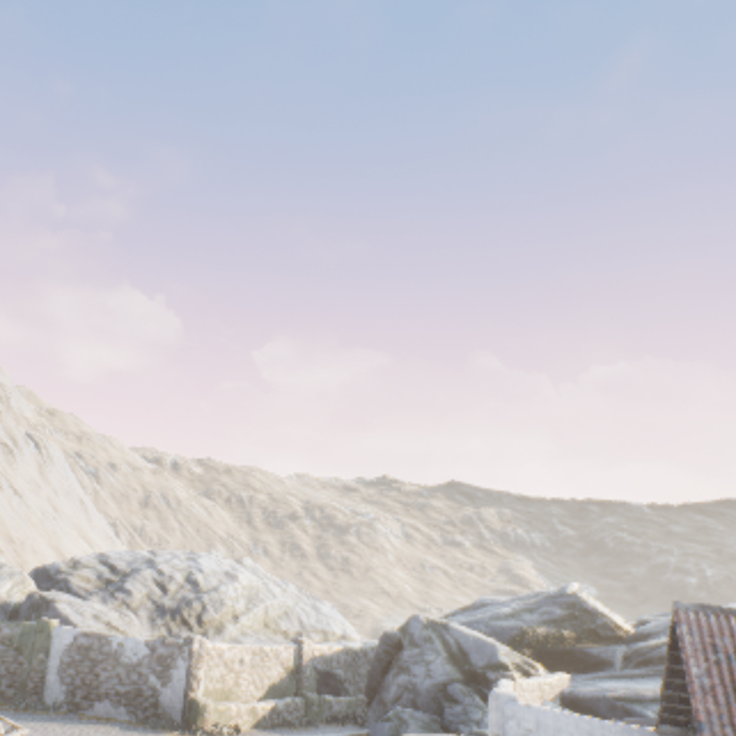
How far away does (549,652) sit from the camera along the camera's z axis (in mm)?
34481

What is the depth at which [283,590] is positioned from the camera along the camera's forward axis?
4211 centimetres

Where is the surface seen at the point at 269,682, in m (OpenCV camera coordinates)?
(-4.15, 12.95, 28.97)

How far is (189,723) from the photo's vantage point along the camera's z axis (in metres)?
24.7

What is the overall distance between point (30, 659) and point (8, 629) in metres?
1.56

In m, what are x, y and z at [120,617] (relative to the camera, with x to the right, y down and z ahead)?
(-11.33, 11.48, 31.25)

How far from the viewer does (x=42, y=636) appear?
25971 millimetres

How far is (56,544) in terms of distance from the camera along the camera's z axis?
65509 millimetres

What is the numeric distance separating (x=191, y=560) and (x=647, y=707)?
933 inches

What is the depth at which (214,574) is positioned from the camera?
38.5 metres

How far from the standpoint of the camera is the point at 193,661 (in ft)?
84.8

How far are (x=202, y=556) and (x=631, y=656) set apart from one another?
22515 millimetres

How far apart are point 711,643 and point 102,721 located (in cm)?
1984

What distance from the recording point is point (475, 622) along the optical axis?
35.2 m

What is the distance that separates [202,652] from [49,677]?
609 centimetres

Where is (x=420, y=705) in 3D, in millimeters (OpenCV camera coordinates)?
(1846, 13238, 28546)

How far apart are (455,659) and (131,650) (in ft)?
43.5

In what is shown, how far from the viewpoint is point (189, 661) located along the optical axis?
2580 cm
